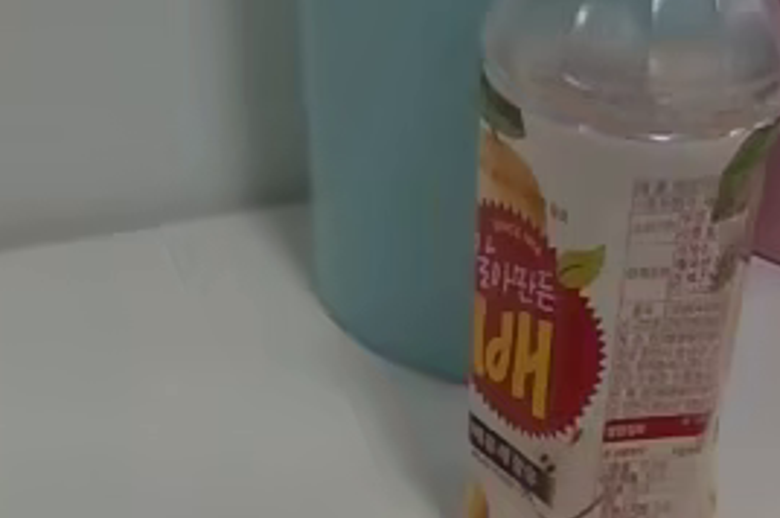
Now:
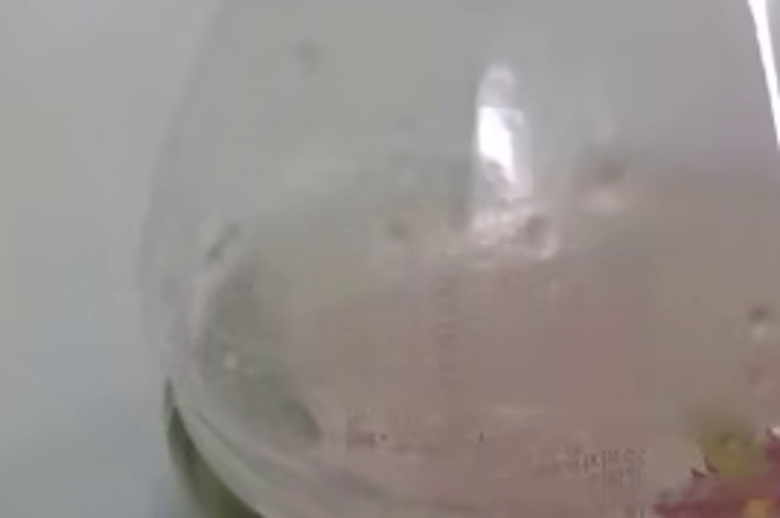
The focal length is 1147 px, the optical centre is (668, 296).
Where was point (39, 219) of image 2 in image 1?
out of view
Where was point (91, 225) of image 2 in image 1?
out of view
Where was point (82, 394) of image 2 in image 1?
out of view
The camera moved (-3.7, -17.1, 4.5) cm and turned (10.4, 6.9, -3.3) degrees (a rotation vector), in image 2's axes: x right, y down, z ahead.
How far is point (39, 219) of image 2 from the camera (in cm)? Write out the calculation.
In image 1: out of view, so can't triangulate
Depth by eye ≈ 29.1 cm
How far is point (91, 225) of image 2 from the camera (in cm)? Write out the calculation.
In image 1: out of view, so can't triangulate
Depth by eye ≈ 30.0 cm
